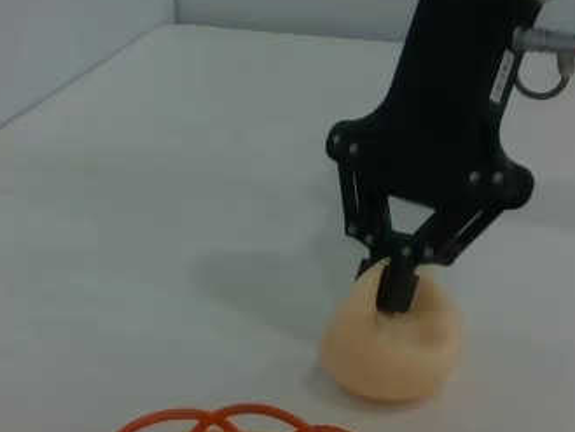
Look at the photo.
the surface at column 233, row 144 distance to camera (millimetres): 710
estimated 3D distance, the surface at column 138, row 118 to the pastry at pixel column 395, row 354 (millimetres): 369
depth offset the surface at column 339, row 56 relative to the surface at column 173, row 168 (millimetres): 202
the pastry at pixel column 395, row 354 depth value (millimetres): 437
